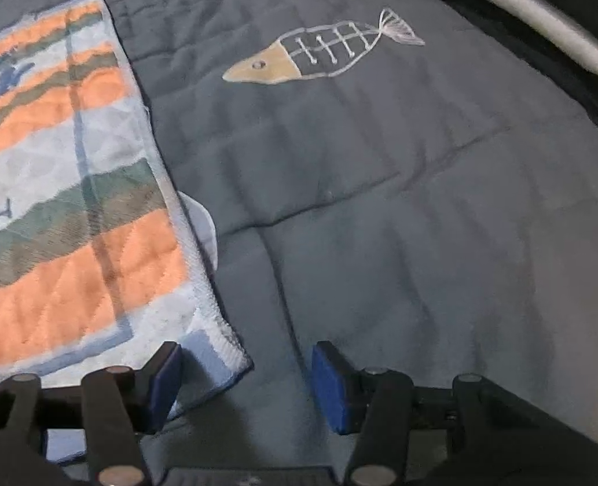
A string stretched from pixel [587, 147] to the fish-skeleton motif @ [322, 50] would measure 173 millimeters.
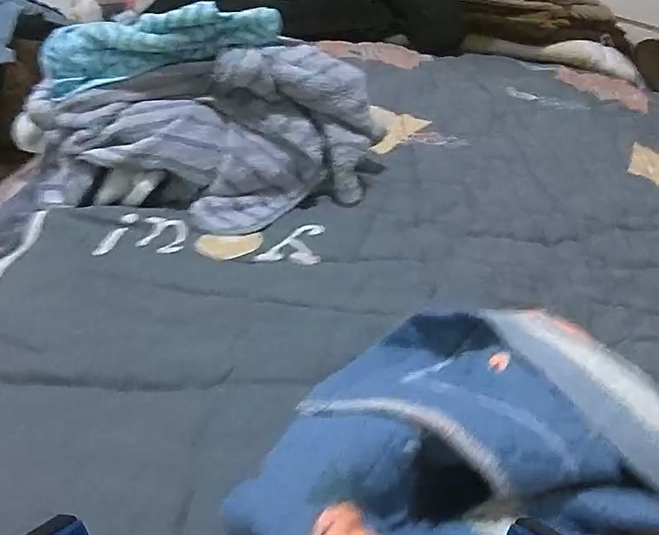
A string stretched from pixel [58, 503] to the grey bedspread @ [149, 347] would measure 144 millimeters.
